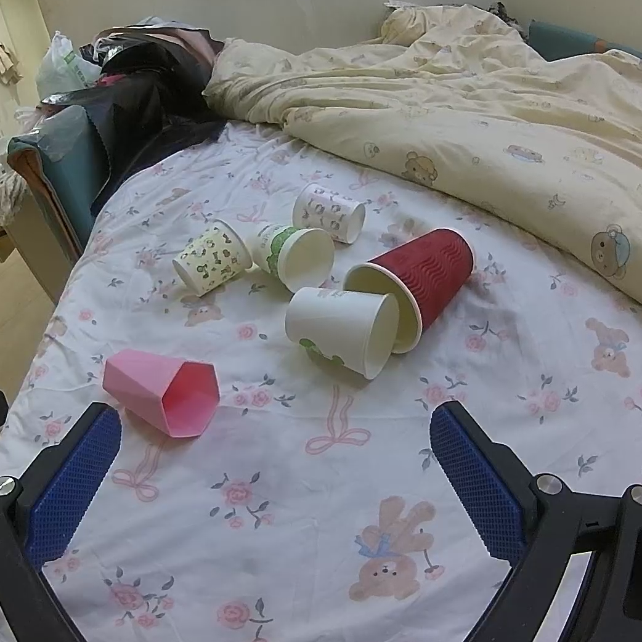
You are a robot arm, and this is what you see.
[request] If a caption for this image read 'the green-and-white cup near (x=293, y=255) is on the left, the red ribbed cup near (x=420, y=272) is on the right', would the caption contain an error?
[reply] no
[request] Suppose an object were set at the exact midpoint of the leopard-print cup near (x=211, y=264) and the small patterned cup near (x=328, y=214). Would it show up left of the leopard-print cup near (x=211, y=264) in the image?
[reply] no
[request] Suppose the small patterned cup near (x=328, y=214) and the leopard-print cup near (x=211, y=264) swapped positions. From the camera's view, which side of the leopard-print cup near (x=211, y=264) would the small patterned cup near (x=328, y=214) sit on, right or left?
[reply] left
